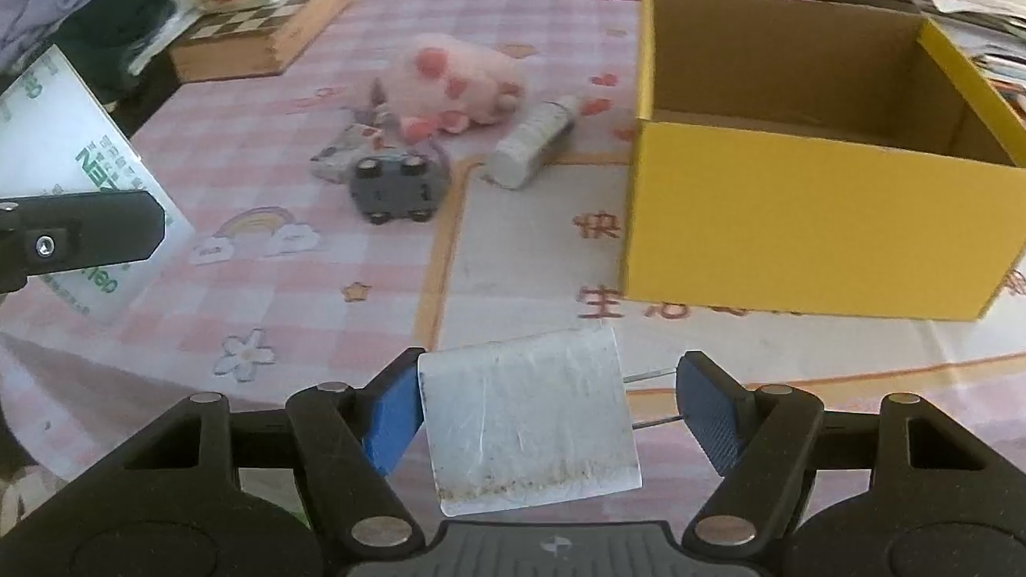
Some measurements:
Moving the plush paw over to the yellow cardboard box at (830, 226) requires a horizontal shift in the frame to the right.
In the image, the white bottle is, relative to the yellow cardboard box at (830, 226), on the left.
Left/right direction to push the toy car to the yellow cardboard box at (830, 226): right.
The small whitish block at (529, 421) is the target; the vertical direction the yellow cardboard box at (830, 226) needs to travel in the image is down.
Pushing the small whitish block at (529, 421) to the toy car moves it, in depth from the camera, farther
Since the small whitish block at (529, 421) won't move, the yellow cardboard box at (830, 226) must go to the left in the image to meet it.
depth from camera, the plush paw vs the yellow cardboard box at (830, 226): farther
